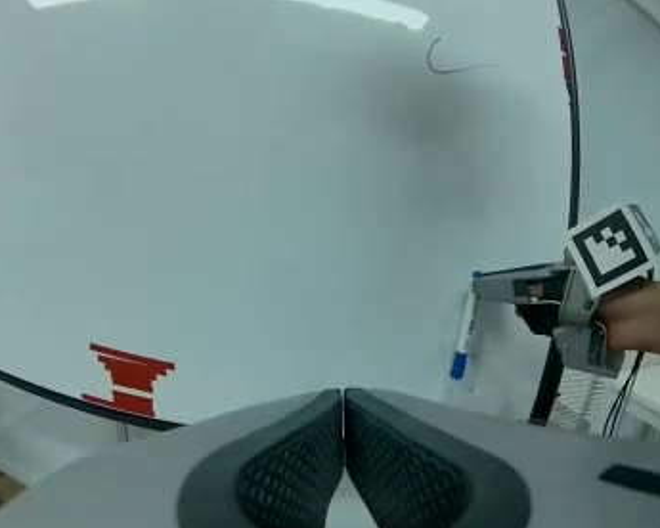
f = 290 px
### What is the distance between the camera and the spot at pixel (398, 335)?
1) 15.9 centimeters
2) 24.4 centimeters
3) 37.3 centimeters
3)

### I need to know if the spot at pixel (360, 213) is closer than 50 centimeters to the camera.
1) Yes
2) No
1)

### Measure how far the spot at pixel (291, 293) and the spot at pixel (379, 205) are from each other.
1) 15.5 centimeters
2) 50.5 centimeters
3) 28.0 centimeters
1)

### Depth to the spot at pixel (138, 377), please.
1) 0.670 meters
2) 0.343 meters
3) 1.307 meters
2)

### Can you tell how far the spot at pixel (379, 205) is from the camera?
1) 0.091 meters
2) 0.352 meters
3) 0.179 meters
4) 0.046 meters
2)

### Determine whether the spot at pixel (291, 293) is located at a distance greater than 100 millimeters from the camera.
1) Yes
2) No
1)

